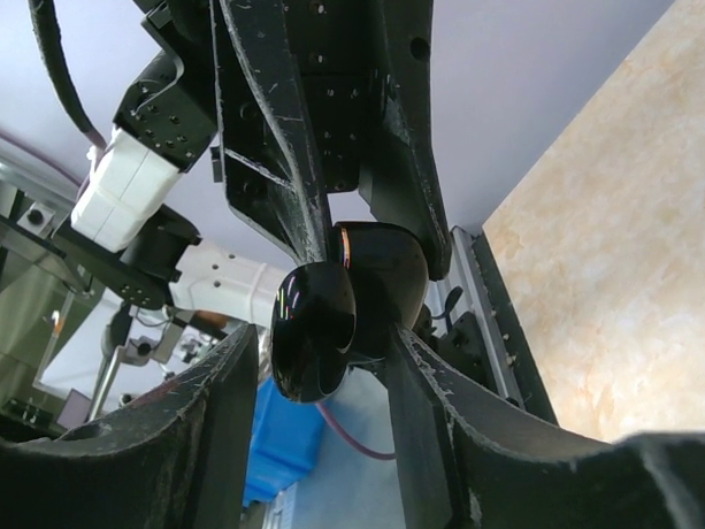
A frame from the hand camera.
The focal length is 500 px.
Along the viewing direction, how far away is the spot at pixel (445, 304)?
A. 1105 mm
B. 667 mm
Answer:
B.
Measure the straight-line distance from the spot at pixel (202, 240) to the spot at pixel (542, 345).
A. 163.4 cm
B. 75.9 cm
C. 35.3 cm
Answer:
C.
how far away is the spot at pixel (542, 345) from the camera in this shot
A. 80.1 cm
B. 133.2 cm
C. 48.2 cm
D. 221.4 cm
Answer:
C.
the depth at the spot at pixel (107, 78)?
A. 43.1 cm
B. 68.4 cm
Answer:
B.
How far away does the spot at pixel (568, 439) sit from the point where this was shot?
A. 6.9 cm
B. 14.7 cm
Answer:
A.
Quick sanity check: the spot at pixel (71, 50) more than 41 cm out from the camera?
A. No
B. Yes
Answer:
B.
